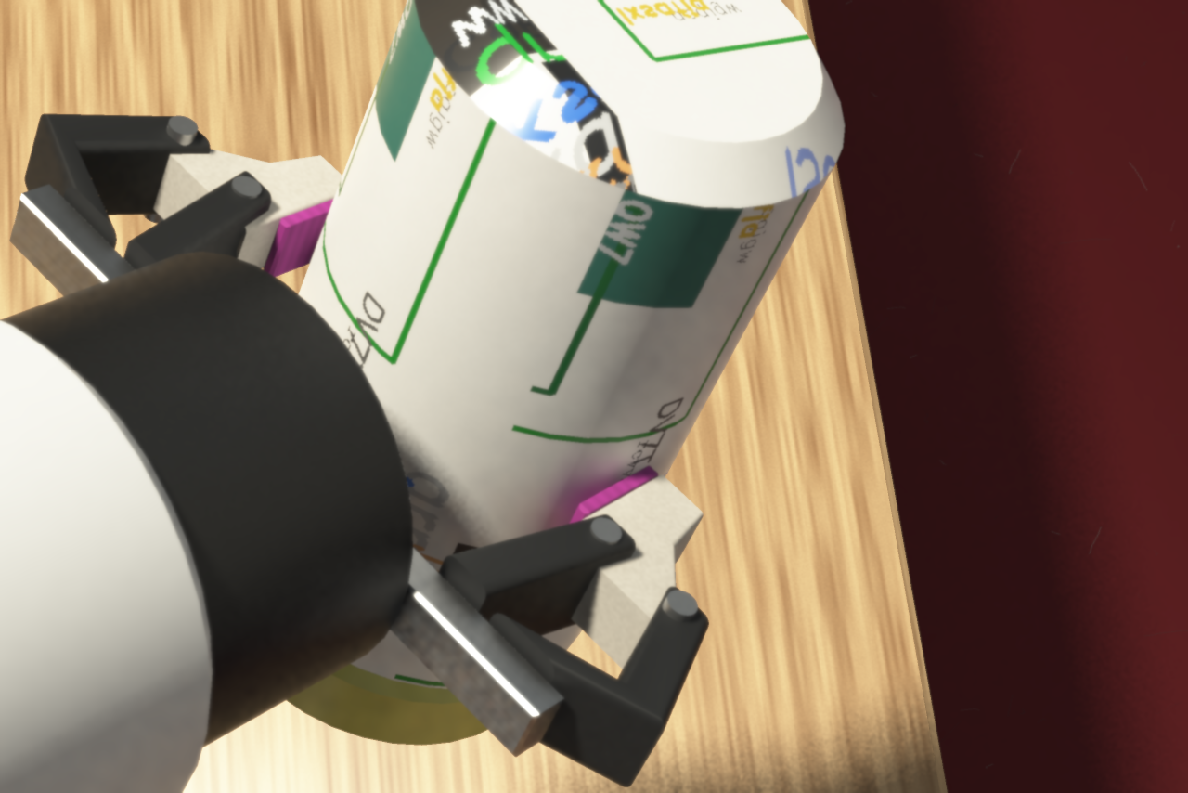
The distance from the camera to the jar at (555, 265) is 12.1 inches.
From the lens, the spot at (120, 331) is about 11.4 inches away.
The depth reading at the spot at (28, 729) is 10.1 inches.
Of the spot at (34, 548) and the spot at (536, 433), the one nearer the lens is the spot at (34, 548).
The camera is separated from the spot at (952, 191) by 53.1 inches.
